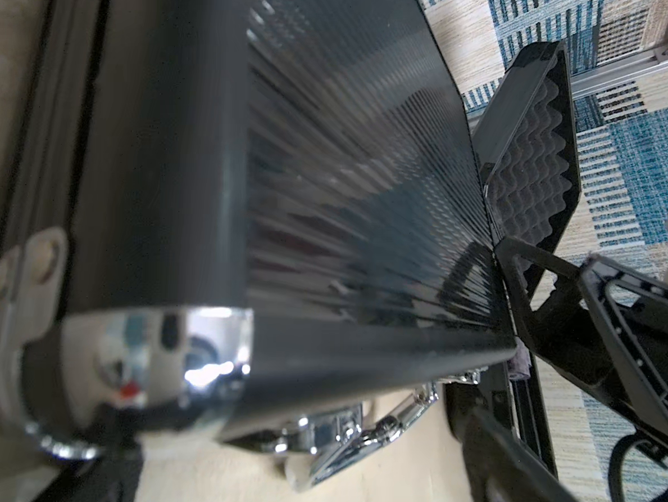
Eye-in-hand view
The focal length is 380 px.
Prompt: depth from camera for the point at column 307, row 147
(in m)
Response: 0.091 meters

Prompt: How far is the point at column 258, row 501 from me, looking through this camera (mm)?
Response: 132 millimeters

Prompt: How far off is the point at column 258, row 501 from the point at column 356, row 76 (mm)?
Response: 140 millimeters

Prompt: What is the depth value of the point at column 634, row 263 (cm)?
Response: 73.1 centimeters

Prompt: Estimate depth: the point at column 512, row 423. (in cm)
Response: 32.6 centimeters

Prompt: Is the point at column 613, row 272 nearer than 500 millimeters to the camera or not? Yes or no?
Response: Yes

